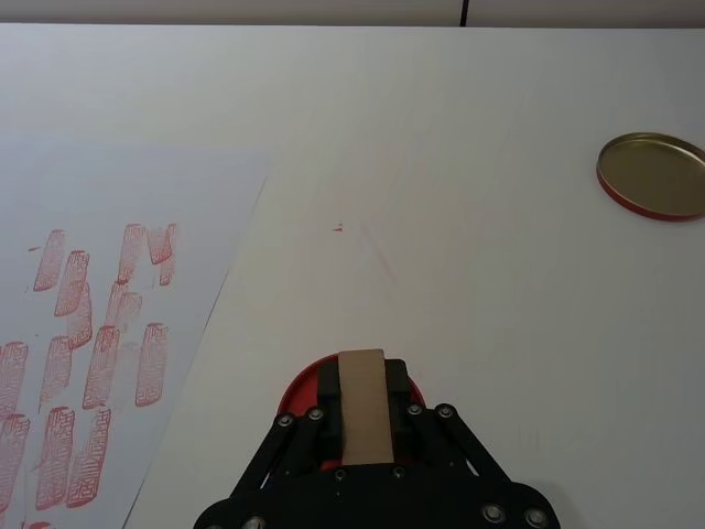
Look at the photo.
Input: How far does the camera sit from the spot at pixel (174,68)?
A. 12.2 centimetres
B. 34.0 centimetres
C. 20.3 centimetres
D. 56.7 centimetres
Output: B
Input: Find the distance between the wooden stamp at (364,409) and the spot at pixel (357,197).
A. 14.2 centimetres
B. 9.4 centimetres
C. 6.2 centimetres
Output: A
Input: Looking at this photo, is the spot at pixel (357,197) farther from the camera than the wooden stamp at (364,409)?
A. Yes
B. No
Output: A
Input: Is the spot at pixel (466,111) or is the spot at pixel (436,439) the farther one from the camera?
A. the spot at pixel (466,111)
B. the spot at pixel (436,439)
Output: A
